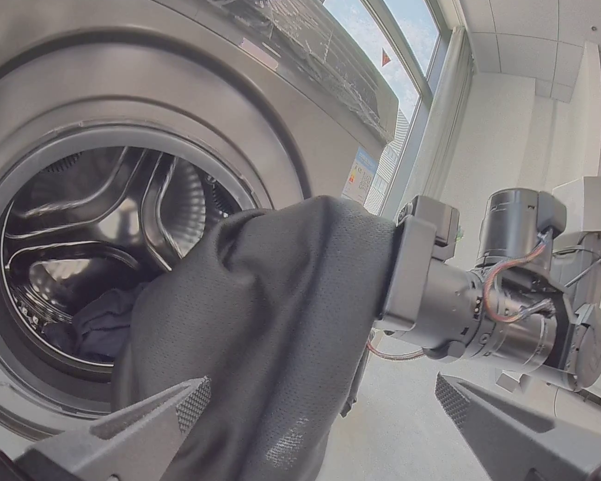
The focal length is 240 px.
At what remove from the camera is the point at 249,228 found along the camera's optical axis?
125mm

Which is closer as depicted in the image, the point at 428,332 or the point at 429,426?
the point at 428,332

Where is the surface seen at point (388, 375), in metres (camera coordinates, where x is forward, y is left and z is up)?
(1.004, -0.421, -0.650)

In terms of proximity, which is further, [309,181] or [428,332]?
[309,181]

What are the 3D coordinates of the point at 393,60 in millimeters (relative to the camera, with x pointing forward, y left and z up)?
(1446, -646, 1329)

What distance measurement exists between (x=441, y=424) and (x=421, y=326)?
104.5 centimetres

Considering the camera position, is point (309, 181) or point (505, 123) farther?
point (505, 123)

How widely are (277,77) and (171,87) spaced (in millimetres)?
100

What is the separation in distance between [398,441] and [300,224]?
891mm

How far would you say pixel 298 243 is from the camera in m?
0.11

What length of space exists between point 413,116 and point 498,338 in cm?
231.5

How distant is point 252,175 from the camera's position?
0.25 metres

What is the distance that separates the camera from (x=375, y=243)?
10.4 centimetres

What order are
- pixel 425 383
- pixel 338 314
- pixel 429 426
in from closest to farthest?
1. pixel 338 314
2. pixel 429 426
3. pixel 425 383

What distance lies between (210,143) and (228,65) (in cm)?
7.1

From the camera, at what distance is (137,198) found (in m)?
0.40

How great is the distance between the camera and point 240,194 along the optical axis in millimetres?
239

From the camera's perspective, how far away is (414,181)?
5.861ft

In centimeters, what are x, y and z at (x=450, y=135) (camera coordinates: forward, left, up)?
(189.5, -136.5, 100.6)

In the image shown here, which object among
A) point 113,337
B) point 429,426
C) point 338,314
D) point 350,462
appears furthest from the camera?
point 429,426

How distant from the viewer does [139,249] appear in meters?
0.43

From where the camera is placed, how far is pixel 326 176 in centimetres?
30.3

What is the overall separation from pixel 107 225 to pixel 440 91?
2.39 metres
